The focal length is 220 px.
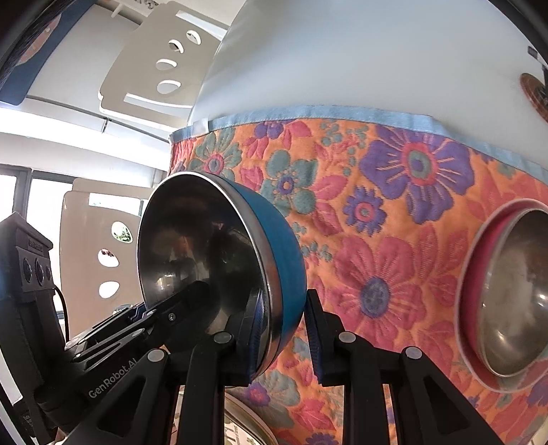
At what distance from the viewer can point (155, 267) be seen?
14.0 cm

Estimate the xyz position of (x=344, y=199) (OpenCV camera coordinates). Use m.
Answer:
(0.065, -0.022, 0.198)

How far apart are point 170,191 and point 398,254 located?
0.183 metres

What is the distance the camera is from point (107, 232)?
34.5 centimetres

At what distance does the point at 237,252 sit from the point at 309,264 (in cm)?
8.4

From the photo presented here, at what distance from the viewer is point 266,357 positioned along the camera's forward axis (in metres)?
0.087

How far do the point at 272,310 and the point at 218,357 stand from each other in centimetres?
2.9

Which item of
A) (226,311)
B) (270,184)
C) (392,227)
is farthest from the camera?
(270,184)

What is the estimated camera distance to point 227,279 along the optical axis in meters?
0.154

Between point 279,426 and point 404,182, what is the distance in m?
0.325

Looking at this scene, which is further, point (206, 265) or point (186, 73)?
point (186, 73)

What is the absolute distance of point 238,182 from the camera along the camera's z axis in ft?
0.846

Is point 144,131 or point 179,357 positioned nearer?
point 179,357

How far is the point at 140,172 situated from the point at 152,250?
1.562 metres

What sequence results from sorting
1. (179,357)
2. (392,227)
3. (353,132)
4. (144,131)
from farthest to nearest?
(144,131), (353,132), (392,227), (179,357)

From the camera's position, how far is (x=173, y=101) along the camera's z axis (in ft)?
1.237

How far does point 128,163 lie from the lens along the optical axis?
48.20 inches

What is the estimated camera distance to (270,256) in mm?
88

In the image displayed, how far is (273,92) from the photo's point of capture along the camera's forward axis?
0.857 feet

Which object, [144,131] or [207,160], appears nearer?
[207,160]

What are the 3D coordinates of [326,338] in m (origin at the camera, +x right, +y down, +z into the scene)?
(0.020, 0.044, 0.073)

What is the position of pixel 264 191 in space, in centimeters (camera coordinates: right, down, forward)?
(-1.1, -3.4, 23.9)

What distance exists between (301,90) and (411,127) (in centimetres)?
14.1
